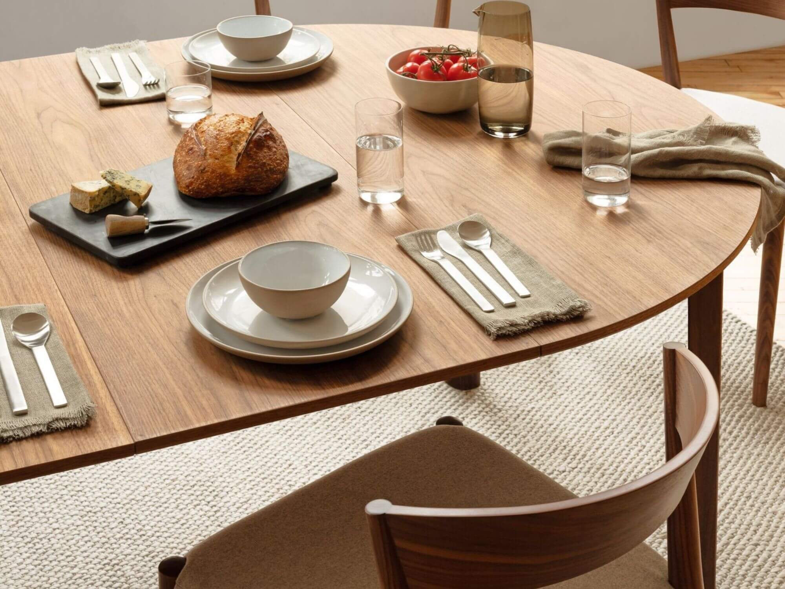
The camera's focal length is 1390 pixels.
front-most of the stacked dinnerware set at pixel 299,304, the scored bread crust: The stacked dinnerware set
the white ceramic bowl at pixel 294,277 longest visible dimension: 14 cm
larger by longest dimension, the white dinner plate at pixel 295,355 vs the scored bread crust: The white dinner plate
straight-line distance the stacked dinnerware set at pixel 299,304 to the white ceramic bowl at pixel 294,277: 9 cm
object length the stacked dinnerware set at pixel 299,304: 28 cm
